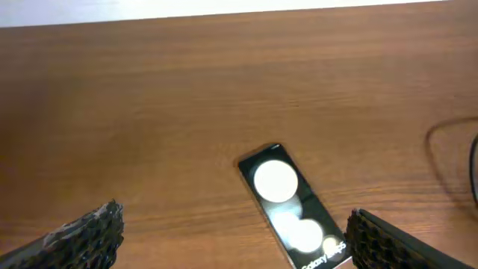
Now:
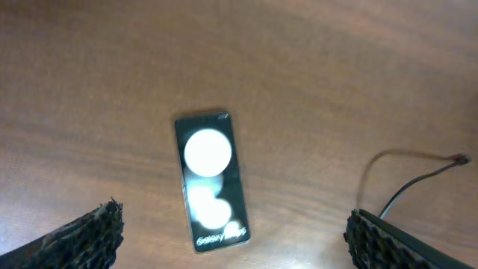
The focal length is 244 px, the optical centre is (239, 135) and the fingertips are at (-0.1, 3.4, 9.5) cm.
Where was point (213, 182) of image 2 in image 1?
[292, 204]
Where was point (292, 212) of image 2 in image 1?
[379, 211]
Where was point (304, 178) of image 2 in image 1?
[373, 175]
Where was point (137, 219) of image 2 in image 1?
[235, 265]
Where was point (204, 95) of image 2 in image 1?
[252, 137]
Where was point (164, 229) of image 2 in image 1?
[264, 267]
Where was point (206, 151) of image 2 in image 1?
[274, 179]
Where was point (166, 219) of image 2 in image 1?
[262, 257]
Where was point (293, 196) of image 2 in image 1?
[371, 196]
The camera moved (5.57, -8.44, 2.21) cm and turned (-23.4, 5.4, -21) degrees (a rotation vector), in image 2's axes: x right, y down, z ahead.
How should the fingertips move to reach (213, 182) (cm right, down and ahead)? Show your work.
Match in image 1: (292, 204)
Lens distortion: small
Corrected for the turn = (292, 204) rotated by (23.4, -5.4, 21) degrees = (258, 114)
Disparity in y = 114 - 182 = -68 px
Pixels from centre = 114 - 135 = -21 px
Depth = (focal length * move down - pixels from centre * move ahead) / disparity = (244 * (-8.44) - (-21) * 2.21) / (-68) = (-2059.36 - (-46.41)) / (-68) = -2012.95 / (-68) = 29.6 cm
Right of the camera = (x - centre x) * depth / focal length = (213 - 239) * 29.6 / 244 = -3.2 cm
Down from the camera = (y - centre y) * depth / focal length = (182 - 135) * 29.6 / 244 = 5.7 cm
From the fingertips = (right, down, depth) - fingertips = (-3.2, 5.7, 29.6) - (-0.1, 3.4, 9.5) = (-3.1, 2.3, 20.1) cm
Between the fingers? no
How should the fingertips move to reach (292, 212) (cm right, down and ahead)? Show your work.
Match in image 1: (379, 211)
Lens distortion: small
Corrected for the turn = (379, 211) rotated by (23.4, -5.4, 21) degrees = (327, 146)
Disparity in y = 146 - 212 = -66 px
Pixels from centre = 146 - 135 = 11 px
Depth = (focal length * move down - pixels from centre * move ahead) / disparity = (244 * (-8.44) - 11 * 2.21) / (-66) = (-2059.36 - 24.31) / (-66) = -2083.67 / (-66) = 31.6 cm
Right of the camera ~ 6.9 cm
Down from the camera ~ 10.1 cm
From the fingertips = (right, down, depth) - fingertips = (6.9, 10.1, 31.6) - (-0.1, 3.4, 9.5) = (7.0, 6.7, 22.1) cm
Between the fingers? no
